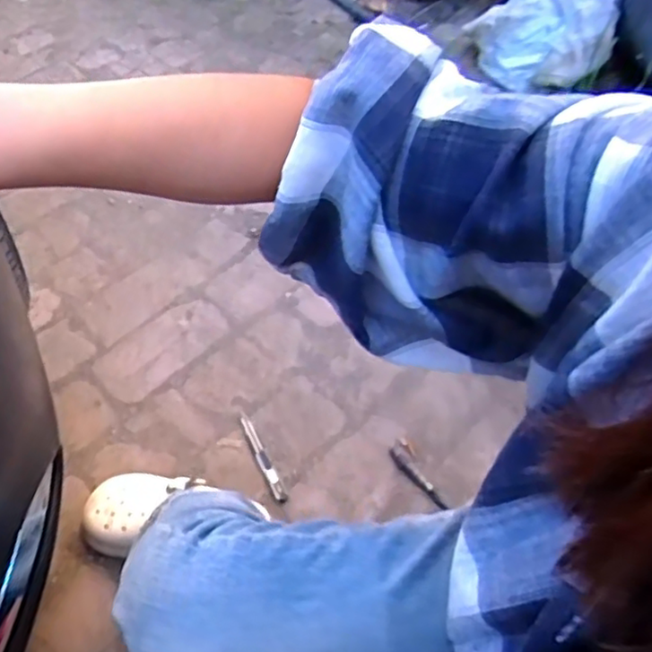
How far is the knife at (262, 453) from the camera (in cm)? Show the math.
Edge pixels: (239, 414), (284, 504)
Actual size across the view ≈ 15.0 cm
Size in pixels = sqrt((284 - 239)^2 + (504 - 414)^2) = 101 px
Focal length ≈ 640 px
Depth = focal length * actual size / size in pixels = 640 * 15.0 / 101 = 95.0 cm
